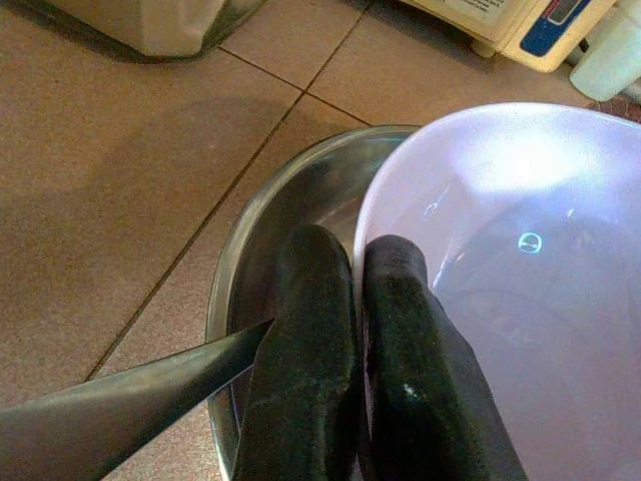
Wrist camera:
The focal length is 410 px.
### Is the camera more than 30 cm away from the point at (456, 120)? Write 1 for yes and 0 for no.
0

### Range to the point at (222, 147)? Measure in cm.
Around 17.9 cm.

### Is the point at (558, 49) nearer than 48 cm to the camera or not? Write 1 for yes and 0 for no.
1

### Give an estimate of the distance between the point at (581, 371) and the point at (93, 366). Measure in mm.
Around 166 mm.

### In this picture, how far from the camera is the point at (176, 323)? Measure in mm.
Around 135 mm.

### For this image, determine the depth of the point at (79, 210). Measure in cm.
Around 14.5 cm.

